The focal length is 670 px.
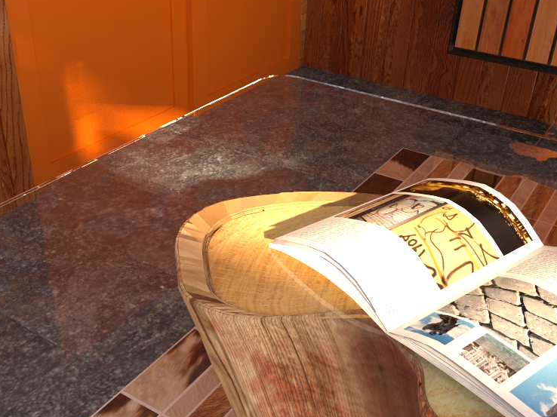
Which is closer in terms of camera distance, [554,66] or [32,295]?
[32,295]

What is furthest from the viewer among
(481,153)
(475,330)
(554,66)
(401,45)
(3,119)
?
(401,45)

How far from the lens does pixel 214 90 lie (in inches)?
116

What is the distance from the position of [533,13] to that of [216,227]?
2.11 meters

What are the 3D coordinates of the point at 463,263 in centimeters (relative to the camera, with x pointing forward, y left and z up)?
(82, -22, -7)

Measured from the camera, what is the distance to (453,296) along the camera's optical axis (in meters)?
0.79

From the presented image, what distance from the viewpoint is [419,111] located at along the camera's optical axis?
4.29ft

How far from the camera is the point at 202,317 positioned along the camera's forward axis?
2.43 feet

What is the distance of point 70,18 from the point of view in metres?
2.17

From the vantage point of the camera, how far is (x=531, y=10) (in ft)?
8.35

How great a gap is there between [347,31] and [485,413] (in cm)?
290

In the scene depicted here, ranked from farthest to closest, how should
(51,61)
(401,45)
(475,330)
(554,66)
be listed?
(401,45)
(554,66)
(51,61)
(475,330)

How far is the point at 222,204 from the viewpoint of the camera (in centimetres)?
96

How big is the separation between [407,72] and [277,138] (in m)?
2.24

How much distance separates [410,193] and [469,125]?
1.23ft

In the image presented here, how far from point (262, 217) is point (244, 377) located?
1.02 feet

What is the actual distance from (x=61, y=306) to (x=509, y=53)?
2.33 metres

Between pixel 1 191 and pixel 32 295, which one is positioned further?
pixel 1 191

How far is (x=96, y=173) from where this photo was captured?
1027 millimetres

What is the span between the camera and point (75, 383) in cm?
64

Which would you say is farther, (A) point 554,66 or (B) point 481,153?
(A) point 554,66

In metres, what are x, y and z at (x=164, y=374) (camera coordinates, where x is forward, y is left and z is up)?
(0.66, 0.11, -0.17)

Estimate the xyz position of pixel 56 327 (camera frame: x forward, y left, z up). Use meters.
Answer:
(0.71, 0.24, -0.13)
